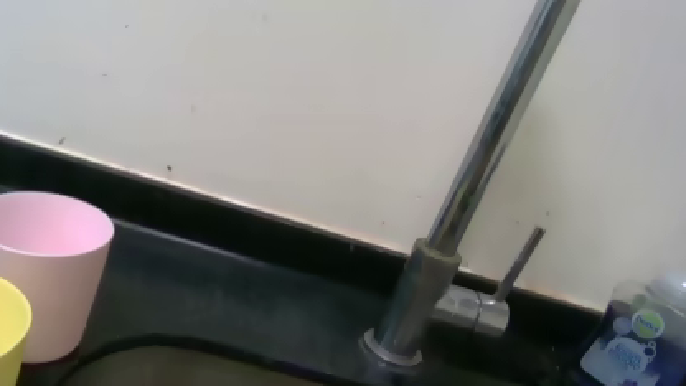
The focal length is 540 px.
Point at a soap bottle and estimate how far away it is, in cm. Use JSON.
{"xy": [653, 337], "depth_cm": 46.3}
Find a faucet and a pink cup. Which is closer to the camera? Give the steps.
Faucet: pixel (429, 297), depth ~ 42.4 cm
Pink cup: pixel (42, 235), depth ~ 33.8 cm
Depths: 33.8 < 42.4
Answer: pink cup
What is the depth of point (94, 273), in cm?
31.8
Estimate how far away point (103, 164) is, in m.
0.51
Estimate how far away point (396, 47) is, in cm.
45.7
